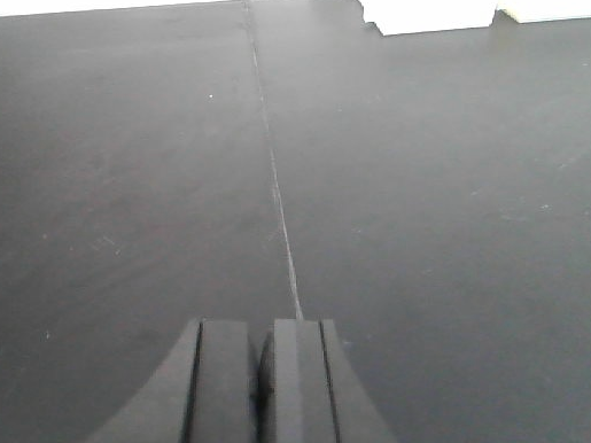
how far behind the surface at (x=436, y=65), depth-wise, is the surface at (x=183, y=24)? Measure in metres. Answer in a sentence. Measured from the camera, the surface at (x=183, y=24) sits behind the surface at (x=436, y=65) by 0.151 m.
Let me know whether the surface at (x=7, y=372) is farther from the camera than 0.1 m. Write 1 for yes and 0 for no. 1
What's the distance to the surface at (x=429, y=133) from the camera position? Measure in metres. Answer in a sentence. The depth at the surface at (x=429, y=133) is 0.469 m.
